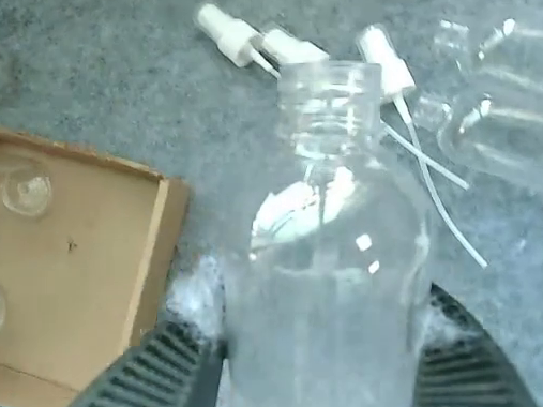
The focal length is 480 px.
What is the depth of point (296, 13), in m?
0.292
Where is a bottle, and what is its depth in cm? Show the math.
Location: (537, 140)
Edges: (503, 178), (529, 93)
Apparent size = √((529 - 503)² + (178 - 93)²) = 89 px
Actual size ≈ 4.8 cm
Distance from the camera = focal length · actual size / apparent size = 480 · 4.8 / 89 = 25.9 cm
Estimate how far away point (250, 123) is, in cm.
29.6
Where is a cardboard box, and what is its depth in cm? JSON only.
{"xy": [80, 271], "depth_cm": 31.3}
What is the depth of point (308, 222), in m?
0.091
